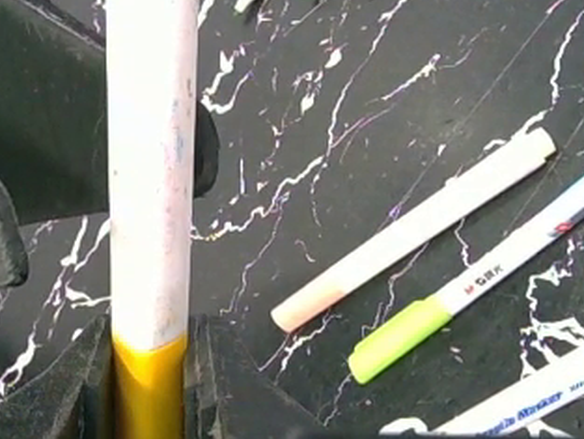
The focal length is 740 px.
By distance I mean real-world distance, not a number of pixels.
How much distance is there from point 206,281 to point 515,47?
161 millimetres

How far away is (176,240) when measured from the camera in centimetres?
10.9

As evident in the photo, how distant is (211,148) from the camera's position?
0.125 meters

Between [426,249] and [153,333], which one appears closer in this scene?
[153,333]

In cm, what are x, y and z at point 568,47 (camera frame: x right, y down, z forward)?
(9.6, -6.0, 27.5)

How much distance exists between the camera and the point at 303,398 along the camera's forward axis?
296 mm

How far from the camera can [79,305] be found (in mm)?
381

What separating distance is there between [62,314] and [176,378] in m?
0.290

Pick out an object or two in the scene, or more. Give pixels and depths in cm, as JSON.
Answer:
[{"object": "white barrel", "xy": [153, 68], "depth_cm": 9.8}]

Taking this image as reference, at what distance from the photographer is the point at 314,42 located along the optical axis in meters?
0.337

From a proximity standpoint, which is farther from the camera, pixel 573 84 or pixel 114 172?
pixel 573 84

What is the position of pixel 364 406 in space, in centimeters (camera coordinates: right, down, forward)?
(2.7, 7.1, 28.1)

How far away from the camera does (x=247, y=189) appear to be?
33.8cm

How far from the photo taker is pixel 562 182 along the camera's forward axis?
0.263 m

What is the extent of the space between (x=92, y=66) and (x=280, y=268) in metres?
0.202

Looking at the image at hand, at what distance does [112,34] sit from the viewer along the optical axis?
3.88 inches

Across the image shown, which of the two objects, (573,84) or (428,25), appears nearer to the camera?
(573,84)

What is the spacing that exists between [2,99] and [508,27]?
0.212m
